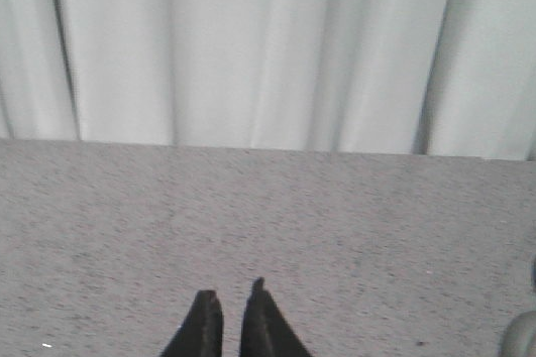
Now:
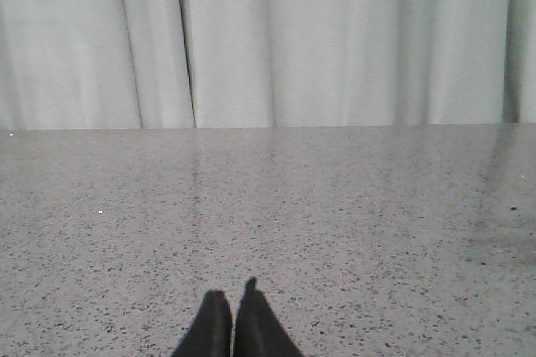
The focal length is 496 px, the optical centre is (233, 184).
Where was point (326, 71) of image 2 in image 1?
[237, 82]
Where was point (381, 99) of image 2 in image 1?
[295, 117]
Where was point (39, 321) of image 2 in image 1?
out of view
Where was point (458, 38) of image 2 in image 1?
[385, 62]
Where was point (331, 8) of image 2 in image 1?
[247, 13]
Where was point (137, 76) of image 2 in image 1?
out of view
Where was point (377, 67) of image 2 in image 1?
[294, 85]
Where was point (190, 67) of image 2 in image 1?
[69, 67]
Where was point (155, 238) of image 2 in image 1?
out of view
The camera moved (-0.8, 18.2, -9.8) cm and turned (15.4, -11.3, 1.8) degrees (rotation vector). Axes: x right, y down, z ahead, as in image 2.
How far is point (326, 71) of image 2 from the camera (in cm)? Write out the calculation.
Match in image 1: (237, 82)
Lens distortion: small
Corrected for the turn = (237, 82) rotated by (-15.4, 11.3, -1.8) degrees = (335, 215)
Shift in y = 215 - 71 = 144 px
Pixels from centre = 215 - 184 = 31 px
Depth = (focal length * move down - pixels from centre * move ahead) / shift = (496 * 18.2 - 31 * (-9.8)) / 144 = (9027.2 - (-303.8)) / 144 = 9331 / 144 = 64.8 cm
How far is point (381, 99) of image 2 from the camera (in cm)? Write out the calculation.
Match in image 1: (295, 117)
Lens distortion: small
Corrected for the turn = (295, 117) rotated by (-15.4, 11.3, -1.8) degrees = (399, 248)
Shift in y = 248 - 99 = 149 px
Pixels from centre = 248 - 184 = 64 px
Depth = (focal length * move down - pixels from centre * move ahead) / shift = (496 * 18.2 - 64 * (-9.8)) / 149 = (9027.2 - (-627.2)) / 149 = 9654.4 / 149 = 64.8 cm
